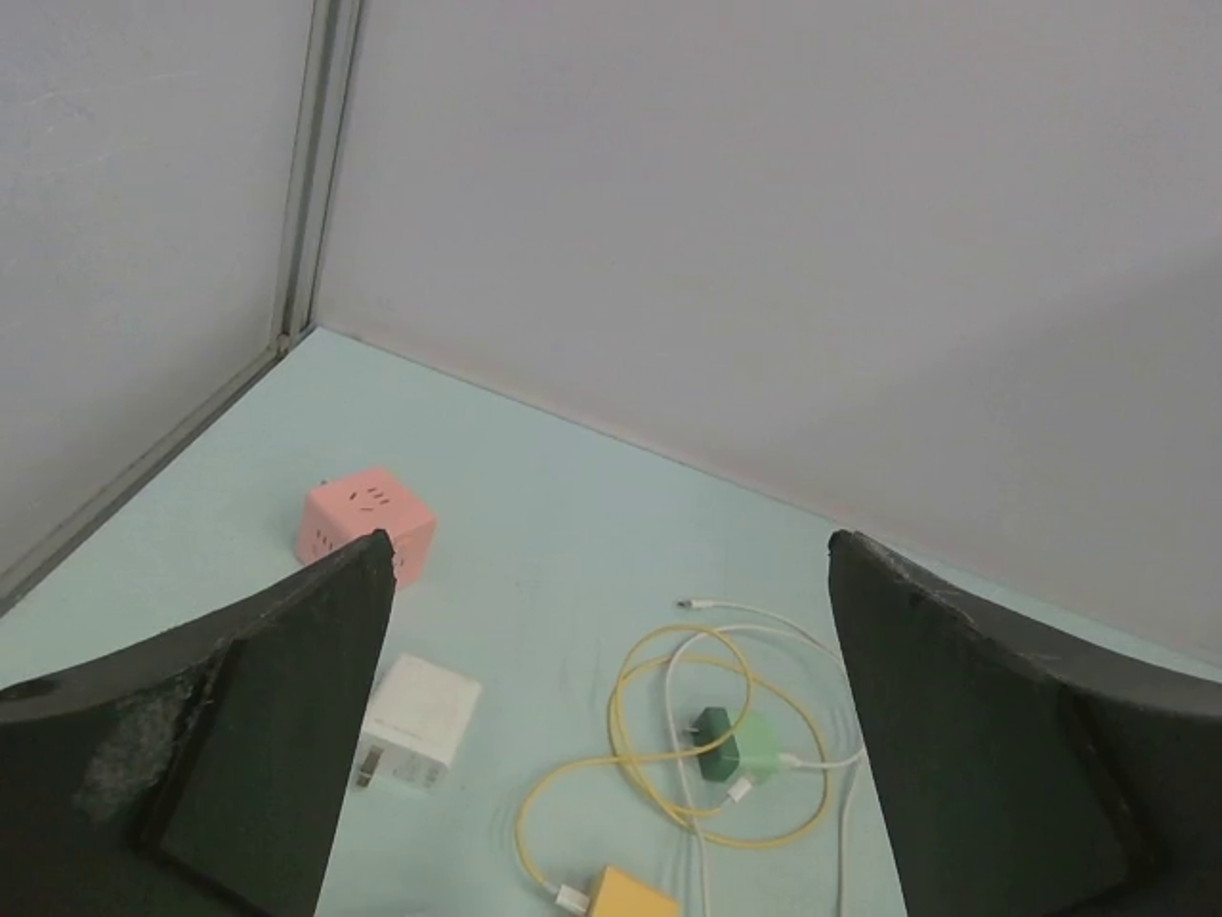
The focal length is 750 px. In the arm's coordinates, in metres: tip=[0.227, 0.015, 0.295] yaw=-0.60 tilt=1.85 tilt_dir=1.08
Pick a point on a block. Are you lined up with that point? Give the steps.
Block: pixel (358, 505)
Going straight down, the gripper lands: below the image
Gap right in the image: about -0.089 m
Gap up in the image: about 0.263 m
Image right, in the arm's axes = (cos(yaw), sin(yaw)) = (cos(-0.60), sin(-0.60)) = (0.825, -0.565)
Image up, in the arm's axes = (-sin(yaw), cos(yaw)) = (0.565, 0.825)
Move = gap right * image right + gap up * image up = -0.089 * (0.825, -0.565) + 0.263 * (0.565, 0.825) = (0.075, 0.267) m
Target = tip + move = (0.227, 0.015) + (0.075, 0.267) = (0.302, 0.282) m
Length of the move = sqrt(0.075^2 + 0.267^2) = 0.277 m
Lined up (within 0.02 m)? 0.277 >= 0.02, so no
